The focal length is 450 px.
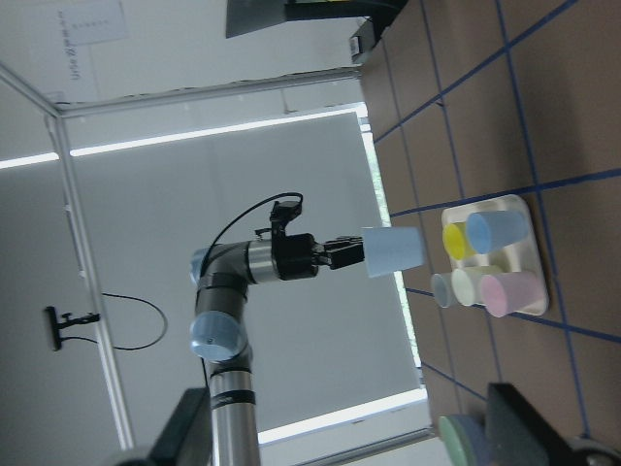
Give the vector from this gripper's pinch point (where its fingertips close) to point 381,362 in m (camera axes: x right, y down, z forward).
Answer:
(0.396, 0.687, 2.458)

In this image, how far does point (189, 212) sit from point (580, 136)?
6.923 ft

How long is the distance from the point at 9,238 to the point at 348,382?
1966 millimetres

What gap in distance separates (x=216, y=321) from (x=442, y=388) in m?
0.93

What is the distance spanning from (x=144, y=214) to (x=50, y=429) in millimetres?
1201

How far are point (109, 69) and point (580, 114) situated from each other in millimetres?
2497

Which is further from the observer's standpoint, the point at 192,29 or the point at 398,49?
the point at 192,29

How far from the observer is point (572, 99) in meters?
0.64

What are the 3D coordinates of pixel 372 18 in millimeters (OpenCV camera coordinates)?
(168, -599, 1250)

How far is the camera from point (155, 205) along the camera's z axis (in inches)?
96.16

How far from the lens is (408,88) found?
1.11 meters

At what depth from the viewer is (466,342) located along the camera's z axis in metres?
1.13

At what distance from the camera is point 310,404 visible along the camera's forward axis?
2553 mm

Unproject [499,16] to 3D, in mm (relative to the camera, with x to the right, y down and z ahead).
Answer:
(312, -361, 746)

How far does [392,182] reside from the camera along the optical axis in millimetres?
1349

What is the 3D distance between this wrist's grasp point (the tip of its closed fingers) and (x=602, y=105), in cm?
61.9

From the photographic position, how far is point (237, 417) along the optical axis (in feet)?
1.93

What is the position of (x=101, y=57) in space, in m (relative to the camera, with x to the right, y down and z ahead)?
(-1.160, -0.975, 2.481)

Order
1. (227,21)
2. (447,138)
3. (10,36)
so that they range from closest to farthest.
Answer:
(447,138)
(227,21)
(10,36)

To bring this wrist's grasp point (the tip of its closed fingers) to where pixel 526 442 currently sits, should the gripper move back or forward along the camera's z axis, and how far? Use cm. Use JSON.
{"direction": "back", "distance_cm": 4.3}

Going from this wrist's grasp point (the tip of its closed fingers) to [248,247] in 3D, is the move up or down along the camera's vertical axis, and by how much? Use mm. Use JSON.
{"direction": "up", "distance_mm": 38}

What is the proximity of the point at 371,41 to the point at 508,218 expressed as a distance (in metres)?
0.77

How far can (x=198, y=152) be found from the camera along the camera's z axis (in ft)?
8.17

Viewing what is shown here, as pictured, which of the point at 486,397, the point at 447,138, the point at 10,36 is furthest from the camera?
the point at 10,36

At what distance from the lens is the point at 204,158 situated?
2.50 meters

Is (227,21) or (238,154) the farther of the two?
(238,154)

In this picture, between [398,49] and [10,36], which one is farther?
[10,36]
